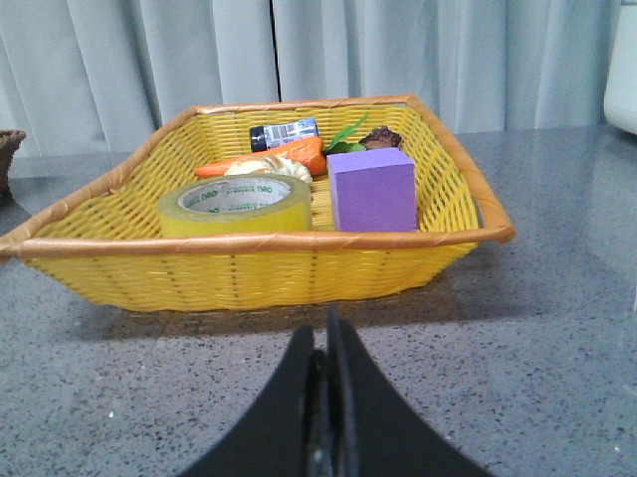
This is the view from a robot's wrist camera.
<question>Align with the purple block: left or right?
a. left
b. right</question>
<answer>b.</answer>
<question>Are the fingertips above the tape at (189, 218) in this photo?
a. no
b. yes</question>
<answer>a.</answer>
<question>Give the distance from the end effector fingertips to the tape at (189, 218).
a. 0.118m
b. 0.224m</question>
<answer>b.</answer>
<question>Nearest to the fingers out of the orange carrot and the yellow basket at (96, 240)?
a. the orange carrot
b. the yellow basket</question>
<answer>b.</answer>
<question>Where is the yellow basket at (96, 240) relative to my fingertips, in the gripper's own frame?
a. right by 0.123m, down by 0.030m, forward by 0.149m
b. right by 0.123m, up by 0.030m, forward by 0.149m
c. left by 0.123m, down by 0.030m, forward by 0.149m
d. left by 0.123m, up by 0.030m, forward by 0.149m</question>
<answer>c.</answer>
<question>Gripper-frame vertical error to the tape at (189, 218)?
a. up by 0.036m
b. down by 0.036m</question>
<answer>b.</answer>
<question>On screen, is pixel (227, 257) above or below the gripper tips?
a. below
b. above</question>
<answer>b.</answer>
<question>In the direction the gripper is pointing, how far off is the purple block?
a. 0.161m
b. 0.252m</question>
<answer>b.</answer>
